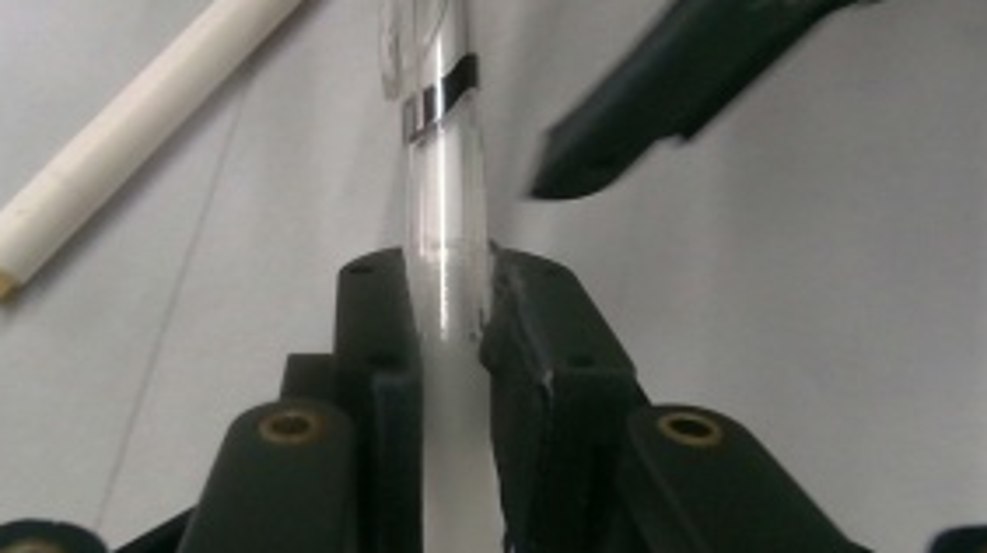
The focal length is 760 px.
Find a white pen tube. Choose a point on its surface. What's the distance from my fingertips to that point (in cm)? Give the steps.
Where the fingertips would meet: at (429, 355), depth ≈ 10.8 cm
White pen tube: at (26, 232), depth ≈ 15.1 cm
Forward = object depth − fingertip depth = 15.1 − 10.8 = 4.3 cm
Right of the fingertips ≈ -7.8 cm
Down from the fingertips ≈ -2.6 cm
Straight-line distance = √(forward² + right² + down²) = √(4.3² + (-7.8)² + (-2.6)²) = 9.3 cm
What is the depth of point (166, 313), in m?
0.16
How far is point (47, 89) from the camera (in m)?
0.17
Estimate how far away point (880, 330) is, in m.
0.17
